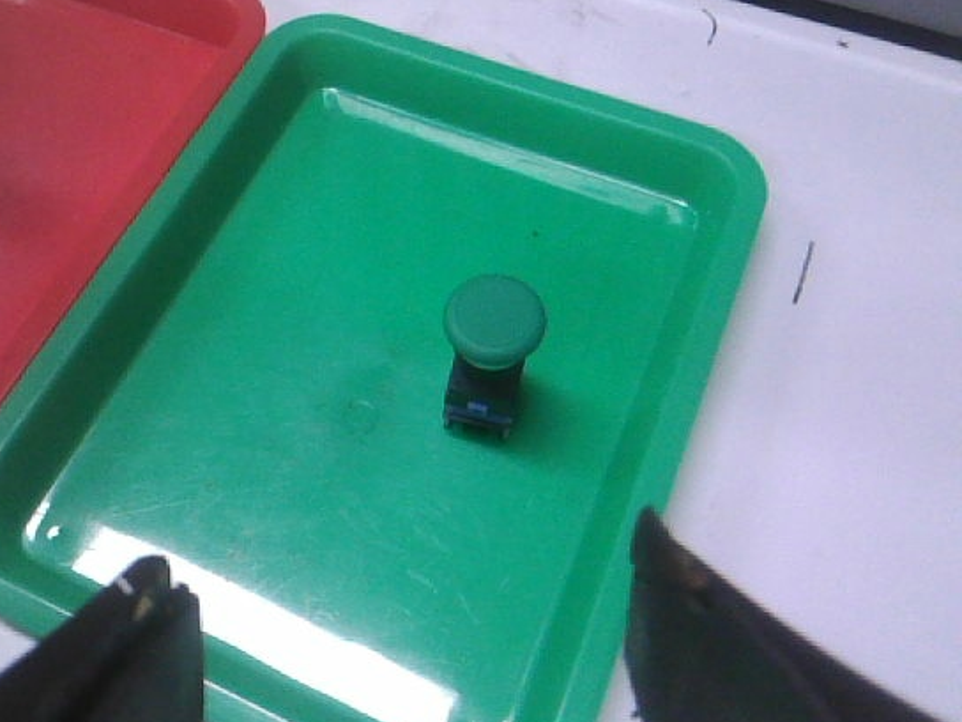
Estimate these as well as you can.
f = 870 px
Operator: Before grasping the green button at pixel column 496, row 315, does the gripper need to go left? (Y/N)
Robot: N.
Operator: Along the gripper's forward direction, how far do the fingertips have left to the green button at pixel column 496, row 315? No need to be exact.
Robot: Approximately 8 in.
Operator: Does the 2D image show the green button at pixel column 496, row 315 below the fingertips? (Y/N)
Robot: N.
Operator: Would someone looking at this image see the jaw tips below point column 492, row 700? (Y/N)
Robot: N.
